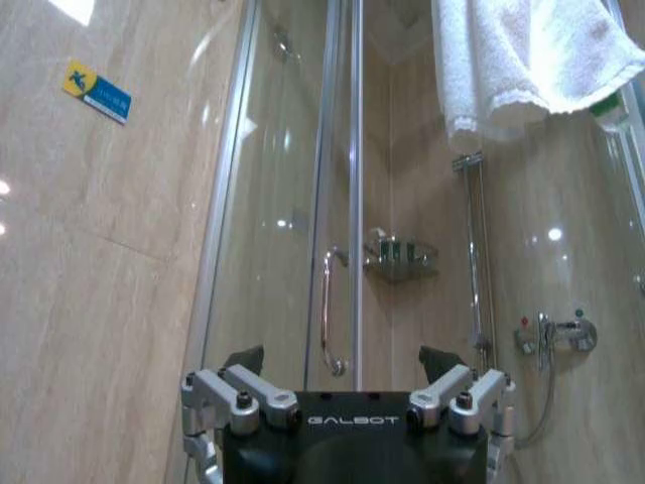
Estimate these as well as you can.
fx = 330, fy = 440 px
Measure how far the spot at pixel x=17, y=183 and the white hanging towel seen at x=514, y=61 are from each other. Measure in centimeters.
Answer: 83.7 cm
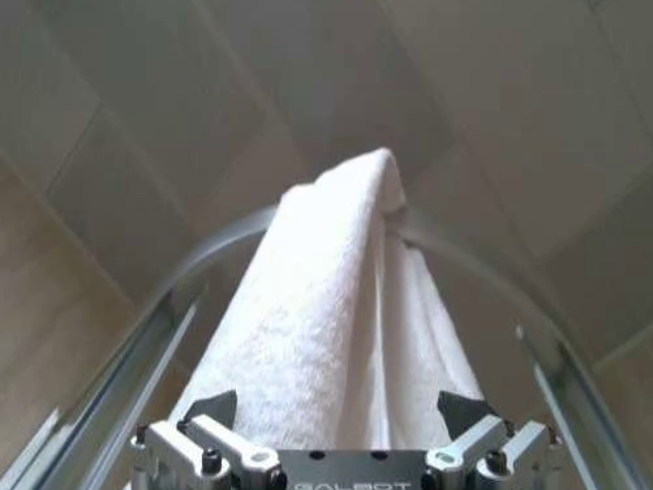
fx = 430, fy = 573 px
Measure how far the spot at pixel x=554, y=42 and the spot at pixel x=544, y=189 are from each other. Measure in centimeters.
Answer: 23.7 cm
